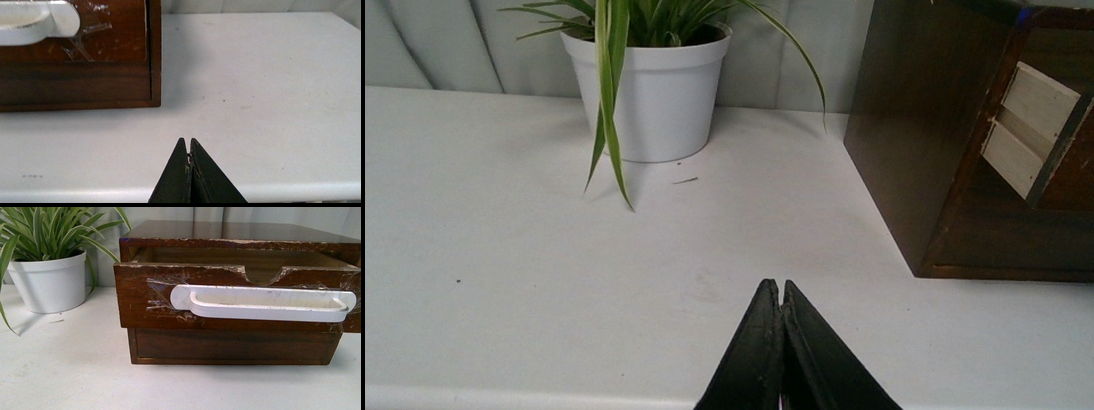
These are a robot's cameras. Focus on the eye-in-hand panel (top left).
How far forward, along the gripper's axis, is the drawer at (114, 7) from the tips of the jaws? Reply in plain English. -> The fingertips would draw level with the drawer at (114, 7) after a forward move of 15.5 cm.
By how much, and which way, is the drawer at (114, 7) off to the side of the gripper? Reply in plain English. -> The side offset from the fingertips to the drawer at (114, 7) works out to 4.3 cm to the left.
